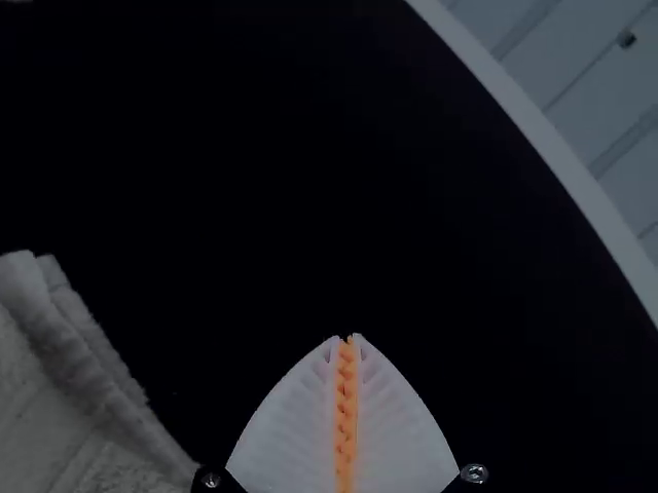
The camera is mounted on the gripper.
> Determine the distance from the surface at column 339, row 16 to the surface at column 425, row 46. Use feet.
0.5 ft
> How far off is the surface at column 644, row 155 from whoever took this picture? Use feet.
9.5 ft
> which one is more distant the surface at column 425, row 46 or the surface at column 602, row 114
the surface at column 602, row 114
> What's the depth of the surface at column 339, row 16 in this frame? Use feet.
1.8 ft
> Who's closer to the camera, the surface at column 398, row 19 or the surface at column 633, row 179?
the surface at column 398, row 19
> Would the surface at column 506, row 68 be more than 9 ft from the camera in this shot?
yes
> Estimate the true distance between the surface at column 633, row 179 and the surface at column 602, row 114. Use feet.
1.5 ft
> What is the Euclidean distance between the surface at column 506, row 68 and the surface at column 398, row 19? Use feet.
10.2 ft
